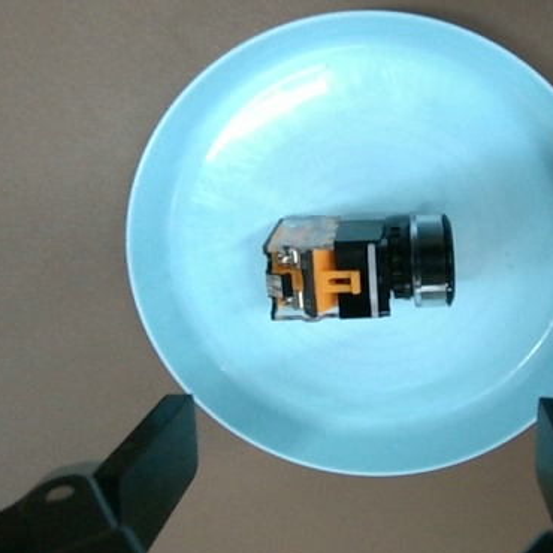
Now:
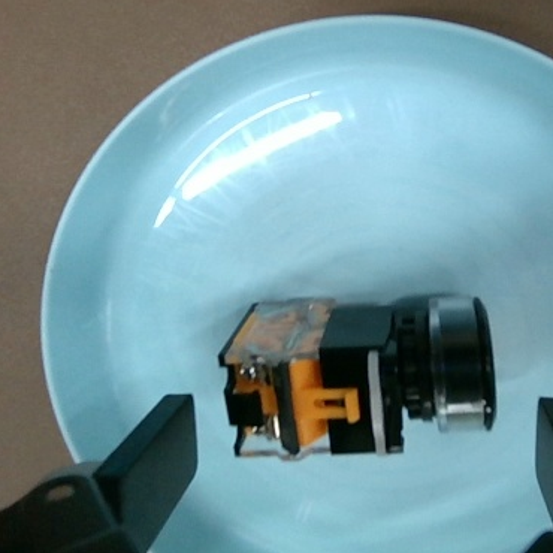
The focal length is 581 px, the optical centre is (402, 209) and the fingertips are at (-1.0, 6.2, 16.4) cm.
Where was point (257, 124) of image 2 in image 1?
[287, 85]
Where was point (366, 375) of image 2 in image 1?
[366, 260]
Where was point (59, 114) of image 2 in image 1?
[137, 73]
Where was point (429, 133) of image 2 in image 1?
[413, 96]
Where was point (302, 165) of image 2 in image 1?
[319, 116]
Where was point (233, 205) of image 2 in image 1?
[267, 145]
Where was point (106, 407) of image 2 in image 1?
[168, 296]
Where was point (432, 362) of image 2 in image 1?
[412, 257]
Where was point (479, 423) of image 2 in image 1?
[442, 300]
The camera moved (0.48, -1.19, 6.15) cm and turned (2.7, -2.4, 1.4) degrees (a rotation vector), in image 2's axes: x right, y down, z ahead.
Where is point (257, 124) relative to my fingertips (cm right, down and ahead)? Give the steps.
Match in image 1: (287, 85)
Lens distortion: small
Without the rotation = (287, 85) rotated by (-2.7, 2.4, -1.4) degrees = (310, 117)
Shift in x = 310 - 257 = 53 px
Pixels from centre = 310 - 402 = -92 px
Depth = (focal length * move right - pixels from centre * move ahead) / shift = (581 * 0.48 - (-92) * 6.15) / 53 = (278.88 - (-565.8)) / 53 = 844.68 / 53 = 15.9 cm
Right of the camera = (x - centre x) * depth / focal length = (257 - 402) * 15.9 / 581 = -4.0 cm
Down from the camera = (y - centre y) * depth / focal length = (124 - 209) * 15.9 / 581 = -2.3 cm
Offset = (right, down, depth) - fingertips = (-4.0, -2.3, 15.9) - (-1.0, 6.2, 16.4) = (-3.0, -8.5, -0.5) cm
Is that point where the fingertips would close? no
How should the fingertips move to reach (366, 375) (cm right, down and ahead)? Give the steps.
Match in image 1: (366, 260)
Lens distortion: small
Without the rotation = (366, 260) rotated by (-2.7, 2.4, -1.4) degrees = (392, 288)
Shift in y = 288 - 375 = -87 px
Pixels from centre = 288 - 209 = 79 px
Depth = (focal length * move down - pixels from centre * move ahead) / shift = (581 * (-1.19) - 79 * 6.15) / (-87) = (-691.39 - 485.85) / (-87) = -1177.24 / (-87) = 13.5 cm
Right of the camera = (x - centre x) * depth / focal length = (366 - 402) * 13.5 / 581 = -0.8 cm
Down from the camera = (y - centre y) * depth / focal length = (375 - 209) * 13.5 / 581 = 3.9 cm
Offset = (right, down, depth) - fingertips = (-0.8, 3.9, 13.5) - (-1.0, 6.2, 16.4) = (0.2, -2.3, -2.9) cm
Is that point where the fingertips would close? no
